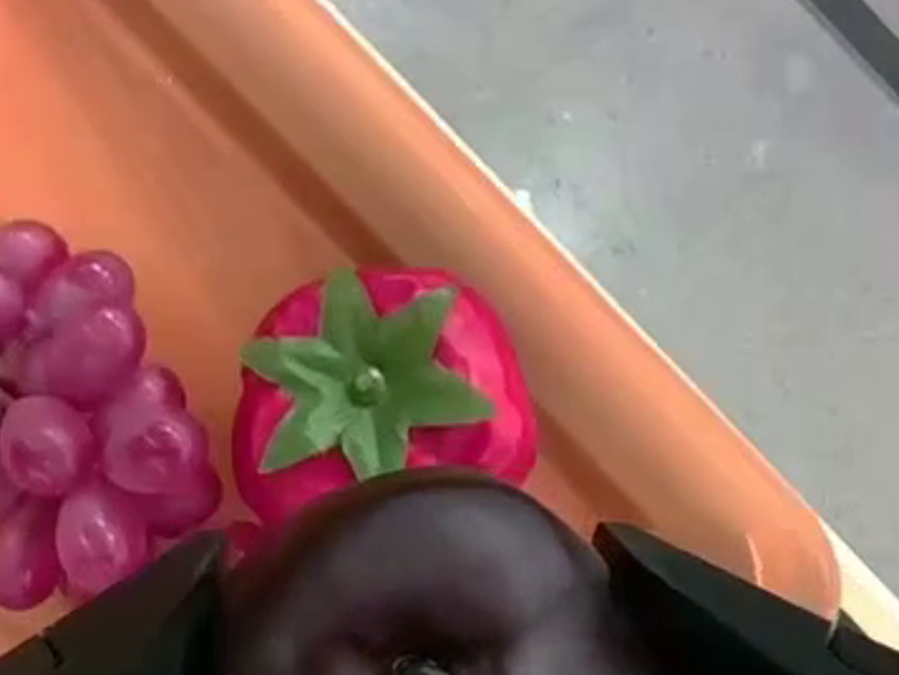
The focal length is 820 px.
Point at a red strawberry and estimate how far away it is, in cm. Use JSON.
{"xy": [386, 389], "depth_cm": 15.2}
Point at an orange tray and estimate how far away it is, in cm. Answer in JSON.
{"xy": [180, 119], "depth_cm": 20.9}
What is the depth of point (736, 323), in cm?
116.2
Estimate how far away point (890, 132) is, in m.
1.249
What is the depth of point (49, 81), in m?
0.206
